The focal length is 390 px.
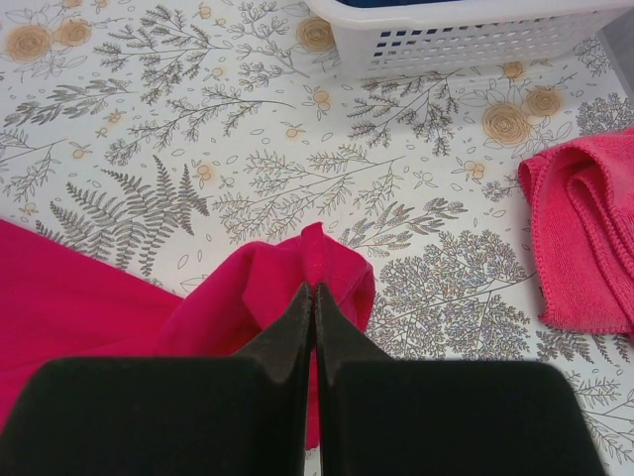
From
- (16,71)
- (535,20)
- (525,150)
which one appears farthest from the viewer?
(16,71)

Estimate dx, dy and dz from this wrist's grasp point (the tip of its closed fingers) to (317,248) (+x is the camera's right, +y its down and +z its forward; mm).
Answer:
(1, -17, 6)

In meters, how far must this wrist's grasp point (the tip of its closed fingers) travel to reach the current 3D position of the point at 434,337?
0.162

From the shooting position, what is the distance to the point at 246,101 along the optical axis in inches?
12.99

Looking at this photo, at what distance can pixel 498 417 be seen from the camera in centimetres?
3.1

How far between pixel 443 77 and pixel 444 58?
36 millimetres

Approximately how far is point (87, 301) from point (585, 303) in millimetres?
350

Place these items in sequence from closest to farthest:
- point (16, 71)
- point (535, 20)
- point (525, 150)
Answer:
1. point (535, 20)
2. point (525, 150)
3. point (16, 71)

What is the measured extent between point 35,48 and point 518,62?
43.1 centimetres

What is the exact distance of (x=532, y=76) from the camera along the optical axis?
335 mm

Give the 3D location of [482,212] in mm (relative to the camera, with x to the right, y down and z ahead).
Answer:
(129, -23, 303)

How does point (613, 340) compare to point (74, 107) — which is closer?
point (613, 340)

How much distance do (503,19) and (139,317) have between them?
0.307 meters

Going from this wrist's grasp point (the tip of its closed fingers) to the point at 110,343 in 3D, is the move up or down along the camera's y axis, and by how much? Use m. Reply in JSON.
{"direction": "down", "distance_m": 0.051}

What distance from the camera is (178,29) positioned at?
350 mm

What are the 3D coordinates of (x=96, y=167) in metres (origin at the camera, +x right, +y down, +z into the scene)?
(-0.180, -0.061, 0.315)

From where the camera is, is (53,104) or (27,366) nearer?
(27,366)

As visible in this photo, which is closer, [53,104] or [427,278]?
[427,278]

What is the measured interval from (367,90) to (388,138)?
0.049 m

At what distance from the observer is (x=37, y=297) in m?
0.276

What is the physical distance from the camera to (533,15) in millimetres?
233

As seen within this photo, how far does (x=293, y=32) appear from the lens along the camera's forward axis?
0.349 meters

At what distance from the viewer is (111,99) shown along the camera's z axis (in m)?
0.331

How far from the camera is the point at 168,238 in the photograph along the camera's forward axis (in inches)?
11.76

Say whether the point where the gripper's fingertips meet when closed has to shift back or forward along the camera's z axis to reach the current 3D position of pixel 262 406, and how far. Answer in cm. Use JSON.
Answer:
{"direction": "back", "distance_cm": 10.7}

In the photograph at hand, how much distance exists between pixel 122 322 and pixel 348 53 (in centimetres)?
25.2

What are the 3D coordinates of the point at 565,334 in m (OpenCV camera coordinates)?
(0.179, 0.067, 0.278)
